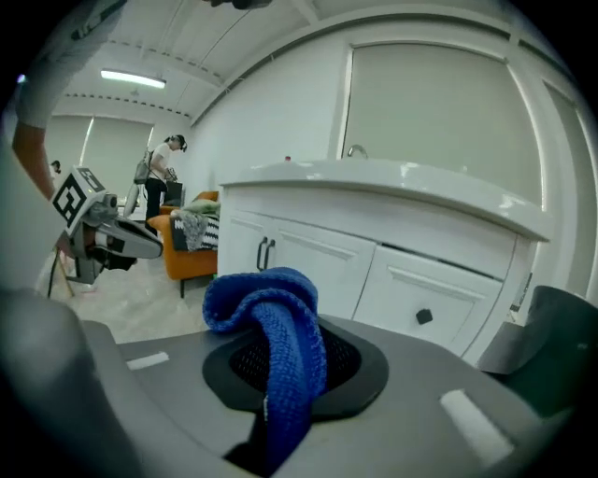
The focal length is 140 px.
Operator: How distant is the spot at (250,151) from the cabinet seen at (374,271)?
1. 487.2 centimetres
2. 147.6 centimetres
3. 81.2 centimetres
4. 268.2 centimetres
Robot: 2. 147.6 centimetres
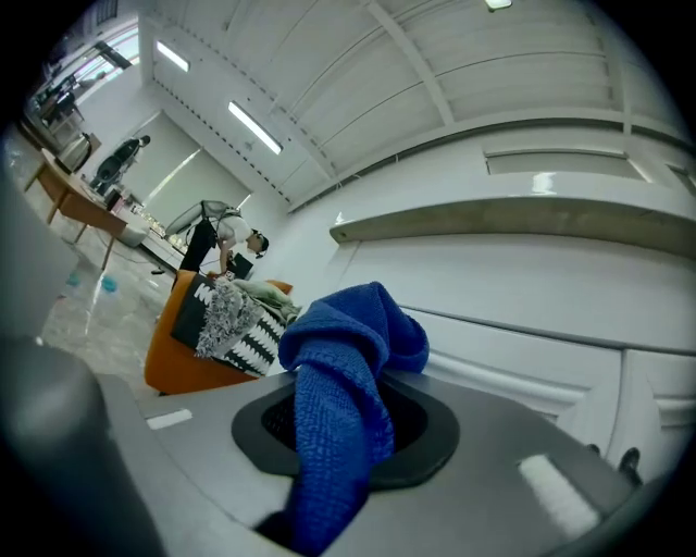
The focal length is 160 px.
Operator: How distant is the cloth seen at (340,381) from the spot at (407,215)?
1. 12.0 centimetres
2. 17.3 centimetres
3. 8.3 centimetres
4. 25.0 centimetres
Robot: 2. 17.3 centimetres
